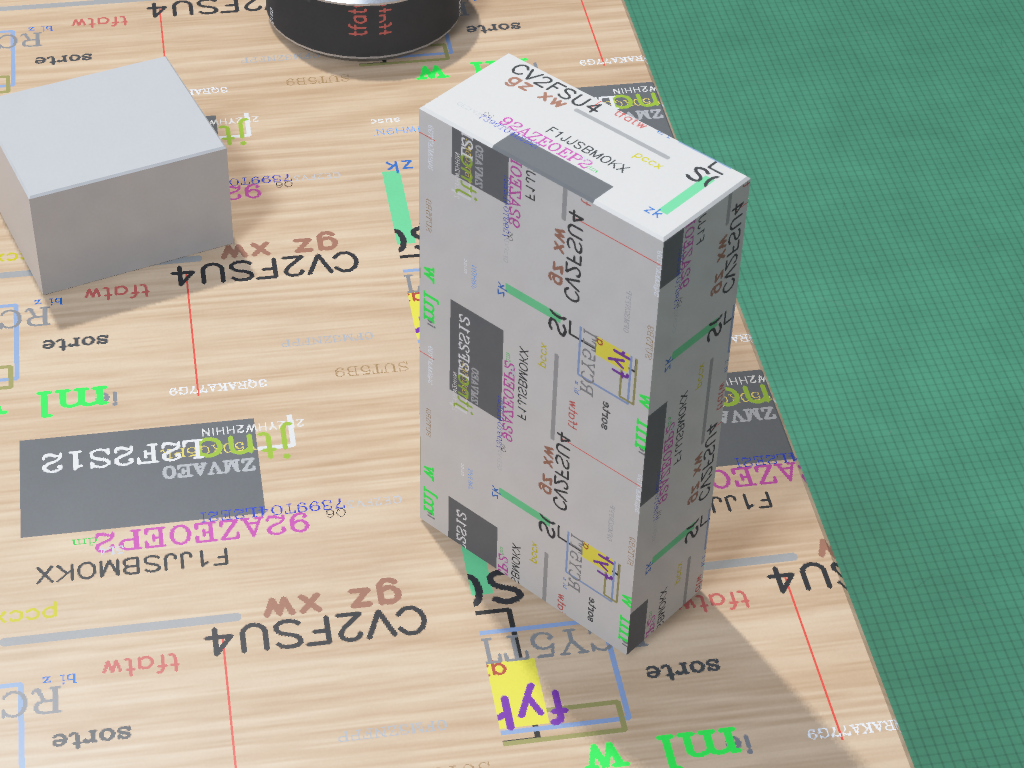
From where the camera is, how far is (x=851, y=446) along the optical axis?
6.776ft

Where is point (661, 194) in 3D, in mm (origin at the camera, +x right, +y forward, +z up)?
(41, 613, 52)

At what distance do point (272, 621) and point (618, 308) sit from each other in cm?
17.0

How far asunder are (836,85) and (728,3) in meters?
0.195

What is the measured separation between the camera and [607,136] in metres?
0.633

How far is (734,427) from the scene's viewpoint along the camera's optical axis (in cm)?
79.1

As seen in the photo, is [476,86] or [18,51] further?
[18,51]

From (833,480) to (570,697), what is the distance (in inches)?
53.57

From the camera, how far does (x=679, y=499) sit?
0.686 meters

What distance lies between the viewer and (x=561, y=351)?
2.145 ft

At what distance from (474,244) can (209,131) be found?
0.213 meters

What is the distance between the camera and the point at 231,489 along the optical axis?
76.2cm

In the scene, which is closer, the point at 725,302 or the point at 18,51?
the point at 725,302

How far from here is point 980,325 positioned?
2.197m

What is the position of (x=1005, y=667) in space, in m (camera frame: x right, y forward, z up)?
(0.410, 1.872, -0.235)

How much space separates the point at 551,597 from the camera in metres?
0.723

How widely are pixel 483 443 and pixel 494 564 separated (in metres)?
0.051

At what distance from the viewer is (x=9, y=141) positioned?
0.828 metres

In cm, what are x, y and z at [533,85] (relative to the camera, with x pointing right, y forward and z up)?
(0.6, 65.0, 8.6)

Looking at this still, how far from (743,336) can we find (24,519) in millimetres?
267
